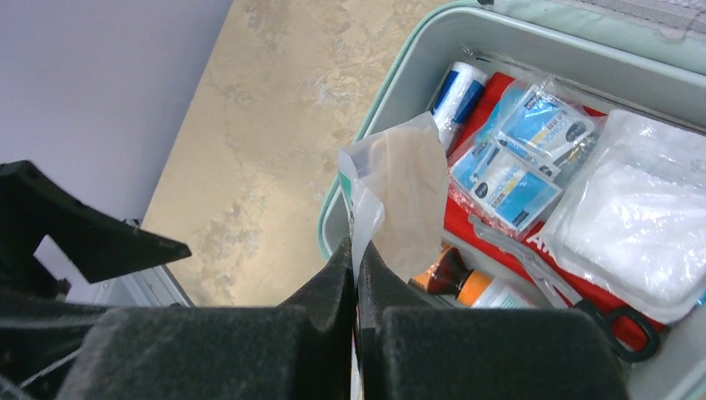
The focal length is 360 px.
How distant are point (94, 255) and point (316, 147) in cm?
23.5

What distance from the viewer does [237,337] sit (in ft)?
0.108

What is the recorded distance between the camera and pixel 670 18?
0.185 meters

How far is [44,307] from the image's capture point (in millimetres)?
186

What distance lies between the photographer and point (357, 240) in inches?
4.89

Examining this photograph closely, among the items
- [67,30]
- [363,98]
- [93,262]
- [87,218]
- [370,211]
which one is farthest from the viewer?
[67,30]

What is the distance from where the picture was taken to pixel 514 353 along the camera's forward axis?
3.2 cm

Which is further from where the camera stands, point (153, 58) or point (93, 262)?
point (153, 58)

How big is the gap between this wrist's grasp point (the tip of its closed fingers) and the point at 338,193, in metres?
0.155

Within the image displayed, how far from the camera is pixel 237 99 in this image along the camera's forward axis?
0.489 metres

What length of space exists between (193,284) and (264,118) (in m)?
0.266

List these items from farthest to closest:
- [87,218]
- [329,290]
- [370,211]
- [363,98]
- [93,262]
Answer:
[363,98] > [93,262] > [87,218] > [370,211] > [329,290]

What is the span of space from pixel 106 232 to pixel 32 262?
4.6 cm

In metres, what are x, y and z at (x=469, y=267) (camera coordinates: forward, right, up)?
(0.301, 0.091, -0.051)

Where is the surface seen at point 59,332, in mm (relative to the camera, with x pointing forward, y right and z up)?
(186, -156, -66)

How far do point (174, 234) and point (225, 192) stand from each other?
13.4 cm

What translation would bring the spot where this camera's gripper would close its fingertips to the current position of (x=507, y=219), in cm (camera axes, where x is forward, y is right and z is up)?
(12.7, 11.5, 0.5)

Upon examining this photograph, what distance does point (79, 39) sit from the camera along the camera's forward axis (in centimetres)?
43.6

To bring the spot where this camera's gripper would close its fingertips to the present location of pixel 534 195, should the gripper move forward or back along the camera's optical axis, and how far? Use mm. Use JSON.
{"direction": "forward", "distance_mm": 105}

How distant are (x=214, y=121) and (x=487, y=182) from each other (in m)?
0.399

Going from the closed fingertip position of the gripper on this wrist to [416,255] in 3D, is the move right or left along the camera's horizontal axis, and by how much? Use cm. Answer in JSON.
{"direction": "right", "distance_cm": 2.5}

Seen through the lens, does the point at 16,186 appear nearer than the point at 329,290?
No

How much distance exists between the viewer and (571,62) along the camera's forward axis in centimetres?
24.0

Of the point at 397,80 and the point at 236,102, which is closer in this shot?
the point at 397,80

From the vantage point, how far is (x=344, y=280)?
3.79 inches

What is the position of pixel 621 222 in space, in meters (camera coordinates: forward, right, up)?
(0.226, 0.165, -0.010)

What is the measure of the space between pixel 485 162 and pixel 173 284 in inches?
19.52
